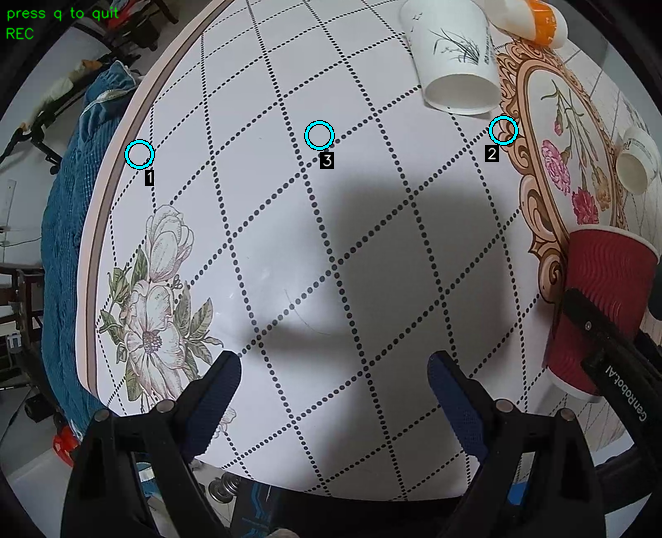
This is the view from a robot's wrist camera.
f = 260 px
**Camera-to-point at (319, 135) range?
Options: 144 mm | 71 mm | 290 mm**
144 mm

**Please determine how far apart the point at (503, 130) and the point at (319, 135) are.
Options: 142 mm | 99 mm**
142 mm

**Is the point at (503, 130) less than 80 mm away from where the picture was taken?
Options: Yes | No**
No

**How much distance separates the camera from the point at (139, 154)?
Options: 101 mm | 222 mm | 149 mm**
149 mm

